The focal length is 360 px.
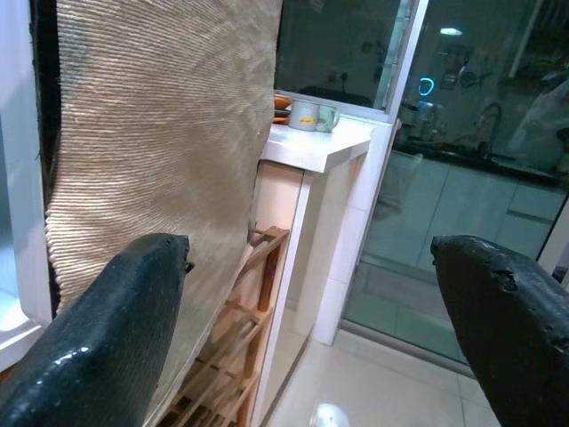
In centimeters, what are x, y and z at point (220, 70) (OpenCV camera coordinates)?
(-5.3, -11.5, 30.3)

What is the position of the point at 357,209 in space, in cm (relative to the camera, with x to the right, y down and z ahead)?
(22.2, 0.4, 108.4)

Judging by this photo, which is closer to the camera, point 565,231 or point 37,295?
point 37,295

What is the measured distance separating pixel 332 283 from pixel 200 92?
0.967 metres

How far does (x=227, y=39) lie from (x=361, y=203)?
836 millimetres

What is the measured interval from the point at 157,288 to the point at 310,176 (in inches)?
23.97

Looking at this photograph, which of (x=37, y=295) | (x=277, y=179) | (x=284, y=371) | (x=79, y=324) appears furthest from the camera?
(x=284, y=371)

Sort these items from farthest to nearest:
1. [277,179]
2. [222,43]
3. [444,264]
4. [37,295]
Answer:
1. [277,179]
2. [222,43]
3. [37,295]
4. [444,264]

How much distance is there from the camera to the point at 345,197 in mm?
1039

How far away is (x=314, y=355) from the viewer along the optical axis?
119.4 centimetres

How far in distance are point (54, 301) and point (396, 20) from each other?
107.4cm

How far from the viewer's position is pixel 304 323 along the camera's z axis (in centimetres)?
102.3

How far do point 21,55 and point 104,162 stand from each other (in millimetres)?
63

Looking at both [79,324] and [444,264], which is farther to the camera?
[444,264]

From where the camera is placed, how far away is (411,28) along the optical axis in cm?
97.2

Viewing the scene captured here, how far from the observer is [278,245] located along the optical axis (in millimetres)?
702

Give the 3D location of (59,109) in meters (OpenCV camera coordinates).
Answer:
(-0.117, -0.051, 0.186)

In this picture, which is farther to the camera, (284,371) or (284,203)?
(284,371)

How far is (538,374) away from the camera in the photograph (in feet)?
0.210

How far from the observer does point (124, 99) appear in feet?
0.674

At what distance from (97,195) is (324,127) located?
83.8 centimetres

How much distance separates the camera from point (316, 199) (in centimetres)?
74.7

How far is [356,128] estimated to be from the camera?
103.8cm
